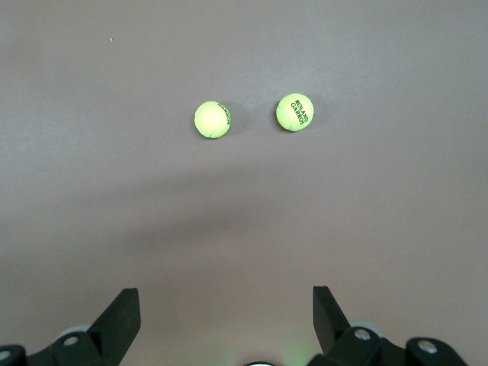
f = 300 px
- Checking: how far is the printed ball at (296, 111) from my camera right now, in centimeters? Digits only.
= 53
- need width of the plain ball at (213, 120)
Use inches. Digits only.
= 3
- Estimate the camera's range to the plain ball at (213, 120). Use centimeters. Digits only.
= 53
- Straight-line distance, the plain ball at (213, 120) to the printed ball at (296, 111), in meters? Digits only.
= 0.15
